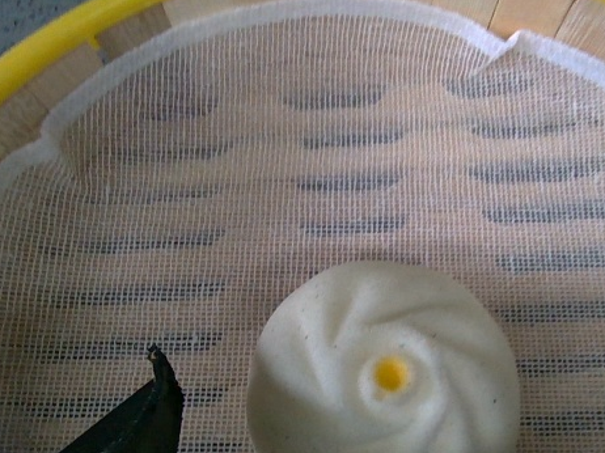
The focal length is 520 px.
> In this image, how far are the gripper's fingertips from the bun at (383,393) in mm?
14 millimetres
